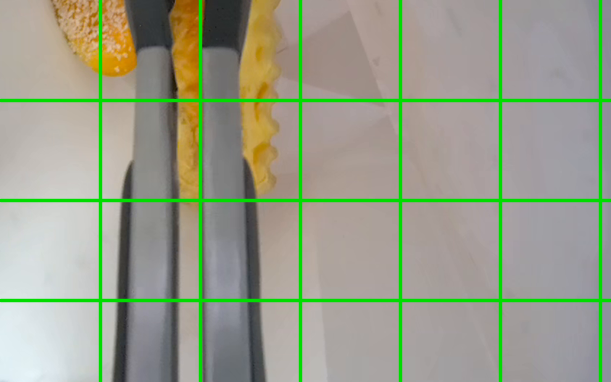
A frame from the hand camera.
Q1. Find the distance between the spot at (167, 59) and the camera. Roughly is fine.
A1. 8 cm

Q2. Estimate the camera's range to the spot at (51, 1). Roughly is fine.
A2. 23 cm

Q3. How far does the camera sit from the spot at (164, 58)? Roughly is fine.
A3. 8 cm

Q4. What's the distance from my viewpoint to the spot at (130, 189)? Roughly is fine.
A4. 8 cm

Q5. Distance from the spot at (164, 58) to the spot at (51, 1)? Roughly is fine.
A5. 19 cm

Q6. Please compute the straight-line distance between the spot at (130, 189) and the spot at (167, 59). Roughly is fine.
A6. 2 cm

